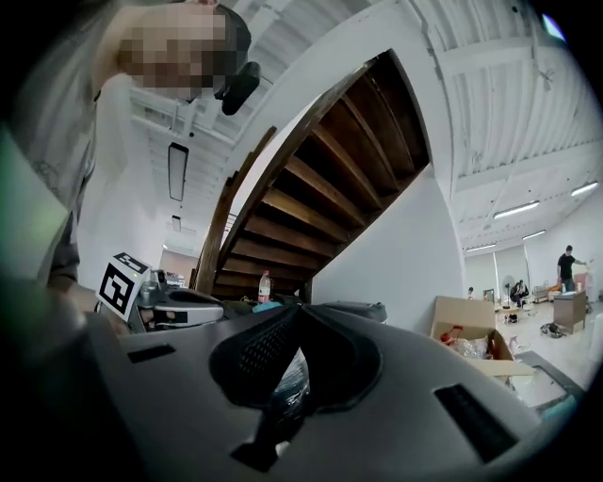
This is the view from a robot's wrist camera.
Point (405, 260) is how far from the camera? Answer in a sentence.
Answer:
The distance between the lens and point (405, 260) is 124.9 centimeters.
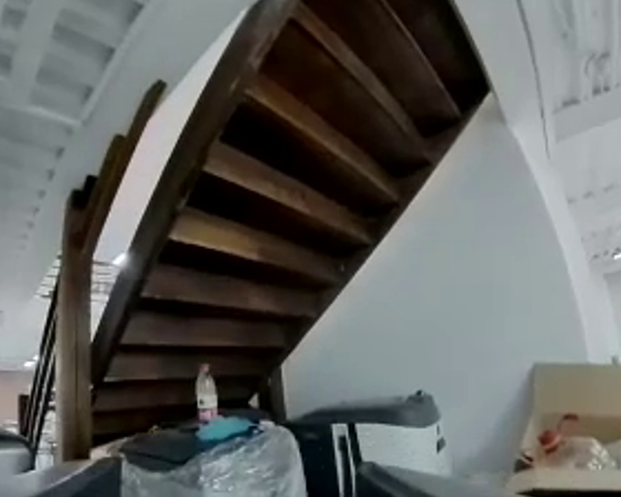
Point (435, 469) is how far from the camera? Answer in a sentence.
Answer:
The distance between the lens and point (435, 469) is 119.1 centimeters.
